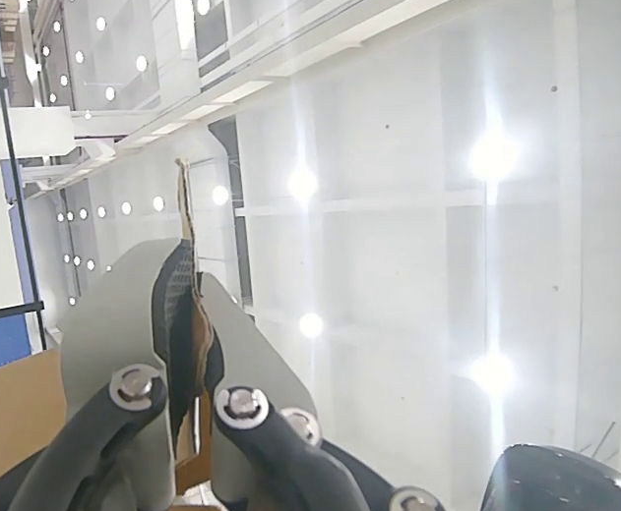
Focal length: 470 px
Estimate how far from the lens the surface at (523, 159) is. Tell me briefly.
Seen from the camera, the surface at (523, 159) lies at a depth of 4443 mm.

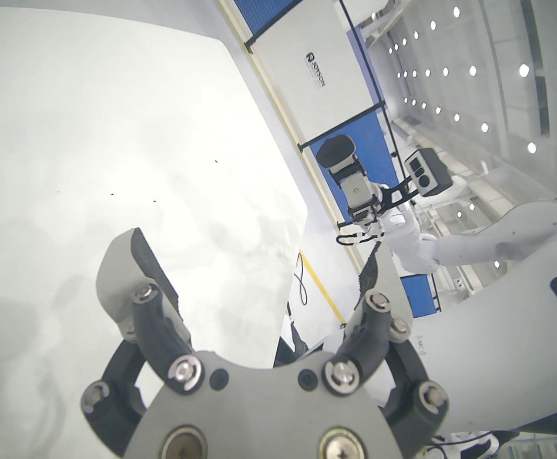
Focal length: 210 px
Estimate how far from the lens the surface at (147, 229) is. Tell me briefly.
Seen from the camera, the surface at (147, 229) lies at a depth of 246 mm.

